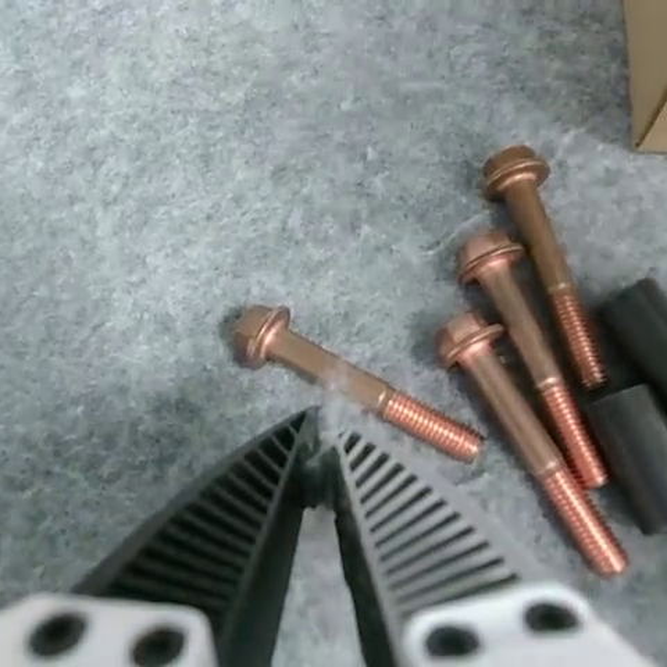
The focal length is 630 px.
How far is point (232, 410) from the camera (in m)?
0.177
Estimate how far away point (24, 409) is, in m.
0.183
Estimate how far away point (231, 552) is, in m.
0.093
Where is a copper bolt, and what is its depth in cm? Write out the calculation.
Position in the image: (466, 339)
Opposite edges: (457, 317), (596, 571)
Span in the image = √((596 − 457)² + (571 − 317)²) = 290 px
Actual span ≈ 7.0 cm
Depth = focal length × actual span / span in the image = 630 × 7.0 / 290 = 15.2 cm
